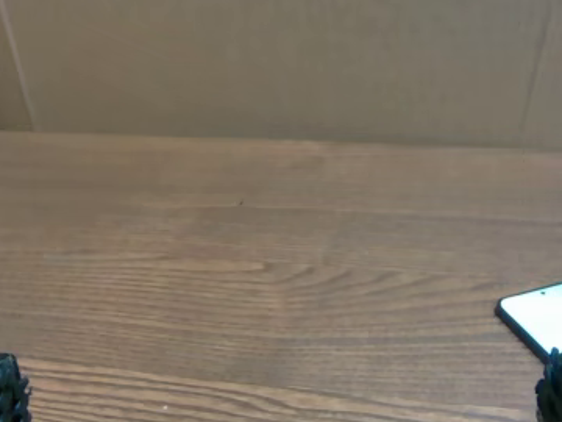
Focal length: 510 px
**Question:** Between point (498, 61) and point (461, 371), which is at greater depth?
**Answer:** point (498, 61)

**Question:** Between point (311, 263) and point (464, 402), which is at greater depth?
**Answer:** point (311, 263)

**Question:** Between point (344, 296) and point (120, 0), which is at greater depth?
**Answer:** point (120, 0)

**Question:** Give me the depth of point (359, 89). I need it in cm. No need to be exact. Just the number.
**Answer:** 58

